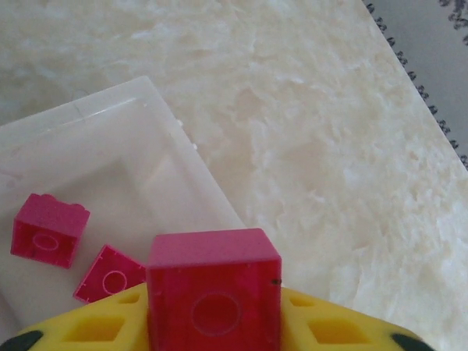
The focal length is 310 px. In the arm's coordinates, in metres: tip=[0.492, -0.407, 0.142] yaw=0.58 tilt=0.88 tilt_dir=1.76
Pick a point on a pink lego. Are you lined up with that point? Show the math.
Pink lego: at (214, 296)
Where the gripper would land if lowered straight down: (215, 301)
Offset right in the image ≈ -0.010 m
Offset up in the image ≈ 0.002 m
Image right, in the arm's axes = (cos(yaw), sin(yaw)) = (cos(0.58), sin(0.58)) = (0.836, 0.548)
Image up, in the arm's axes = (-sin(yaw), cos(yaw)) = (-0.548, 0.836)
Move = offset right * image right + offset up * image up = -0.010 * (0.836, 0.548) + 0.002 * (-0.548, 0.836) = (-0.009, -0.004) m
New position = tip + move = (0.492, -0.407) + (-0.009, -0.004) = (0.483, -0.411) m
Distance to move = sqrt((-0.009)^2 + (-0.004)^2) = 0.010 m
Lined up (within 0.02 m)? 0.010 < 0.02, so yes
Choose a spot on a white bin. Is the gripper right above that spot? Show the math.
White bin: at (171, 119)
Where the gripper would land if lowered straight down: (215, 301)
Offset right in the image ≈ -0.007 m
Offset up in the image ≈ 0.084 m
Image right, in the arm's axes = (cos(yaw), sin(yaw)) = (cos(0.58), sin(0.58)) = (0.836, 0.548)
Image up, in the arm's axes = (-sin(yaw), cos(yaw)) = (-0.548, 0.836)
Move = offset right * image right + offset up * image up = -0.007 * (0.836, 0.548) + 0.084 * (-0.548, 0.836) = (-0.052, 0.066) m
New position = tip + move = (0.492, -0.407) + (-0.052, 0.066) = (0.440, -0.341) m
Distance to move = sqrt((-0.052)^2 + 0.066^2) = 0.084 m
Lined up (within 0.02 m)? 0.084 >= 0.02, so no
